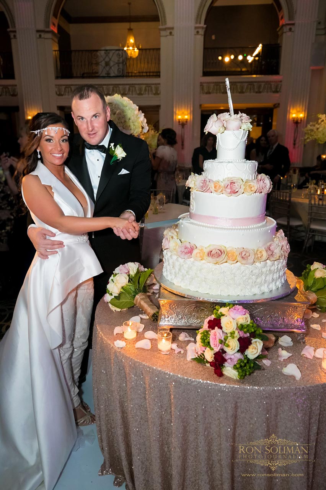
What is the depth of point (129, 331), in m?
2.021
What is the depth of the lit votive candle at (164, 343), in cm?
187.5
